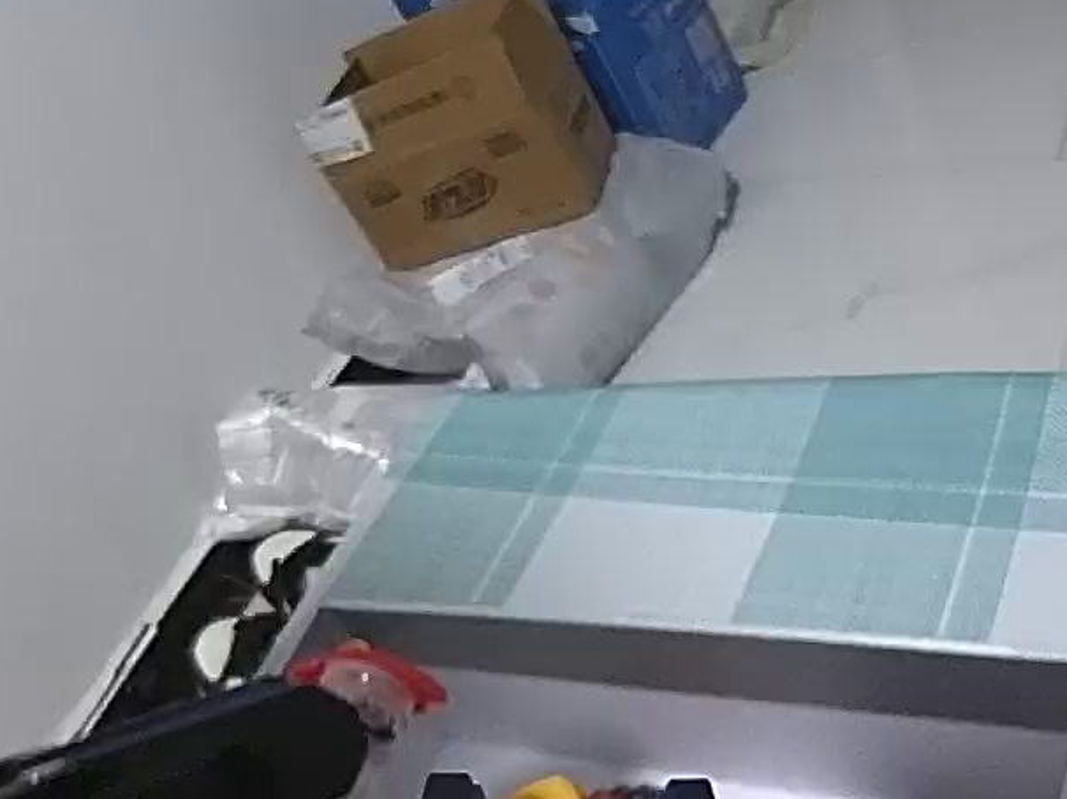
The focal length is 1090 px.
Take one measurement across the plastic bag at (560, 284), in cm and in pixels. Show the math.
Physical size: about 41.2 cm
Edge pixels: (398, 368), (730, 198)
Size in the image = sqrt((730 - 398)^2 + (368 - 198)^2) = 373 px
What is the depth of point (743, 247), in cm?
115.7
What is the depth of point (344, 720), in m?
0.158
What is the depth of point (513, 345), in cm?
103.2
